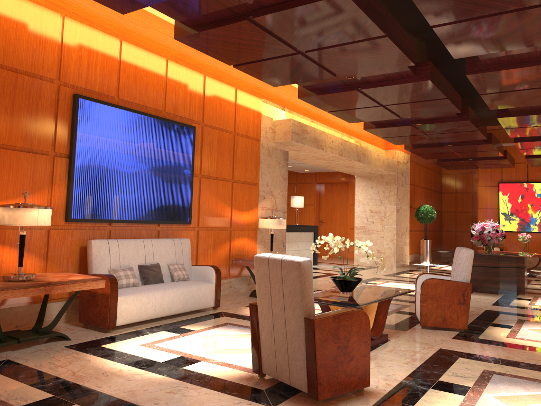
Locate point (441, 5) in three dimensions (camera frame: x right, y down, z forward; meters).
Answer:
(1.61, -1.68, 4.39)

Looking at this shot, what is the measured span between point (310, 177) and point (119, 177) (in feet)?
38.3

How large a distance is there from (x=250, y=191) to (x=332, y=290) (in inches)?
138

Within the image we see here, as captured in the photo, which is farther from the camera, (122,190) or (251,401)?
(122,190)

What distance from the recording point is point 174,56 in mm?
6736

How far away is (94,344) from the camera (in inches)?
174

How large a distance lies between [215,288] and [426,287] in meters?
2.67

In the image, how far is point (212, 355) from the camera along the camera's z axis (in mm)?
4169

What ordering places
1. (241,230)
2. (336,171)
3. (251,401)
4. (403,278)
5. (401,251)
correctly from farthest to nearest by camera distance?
(336,171) → (401,251) → (403,278) → (241,230) → (251,401)

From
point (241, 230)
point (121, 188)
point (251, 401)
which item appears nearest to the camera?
point (251, 401)

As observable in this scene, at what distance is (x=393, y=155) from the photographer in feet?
46.0

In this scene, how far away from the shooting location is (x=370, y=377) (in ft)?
11.1

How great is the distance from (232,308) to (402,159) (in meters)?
9.53

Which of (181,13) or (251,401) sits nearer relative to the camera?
(251,401)

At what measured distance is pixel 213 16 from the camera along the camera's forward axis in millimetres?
5011

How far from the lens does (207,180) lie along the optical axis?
725cm

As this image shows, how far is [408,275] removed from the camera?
38.2 feet

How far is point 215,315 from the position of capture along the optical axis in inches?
233

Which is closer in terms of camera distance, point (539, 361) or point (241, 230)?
point (539, 361)

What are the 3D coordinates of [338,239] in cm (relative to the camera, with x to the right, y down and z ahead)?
(70, 57, 481)

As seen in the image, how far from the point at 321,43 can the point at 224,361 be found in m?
3.59

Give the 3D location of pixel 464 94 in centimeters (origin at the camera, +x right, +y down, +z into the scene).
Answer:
(431, -199, 1038)

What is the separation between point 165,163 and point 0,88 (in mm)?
2282
